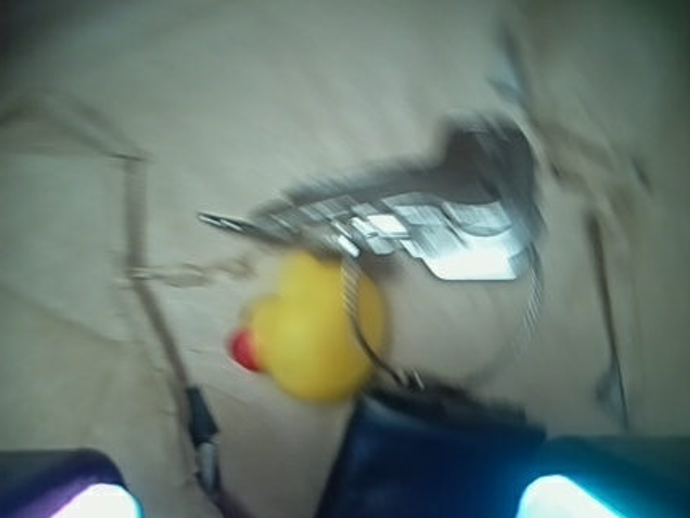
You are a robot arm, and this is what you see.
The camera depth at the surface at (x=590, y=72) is 12.8 cm.
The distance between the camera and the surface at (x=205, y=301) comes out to 13.2 cm.
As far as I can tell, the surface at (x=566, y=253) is 12.6 cm from the camera.
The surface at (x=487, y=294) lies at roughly 12.7 cm from the camera.
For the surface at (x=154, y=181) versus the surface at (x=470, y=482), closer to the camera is the surface at (x=470, y=482).
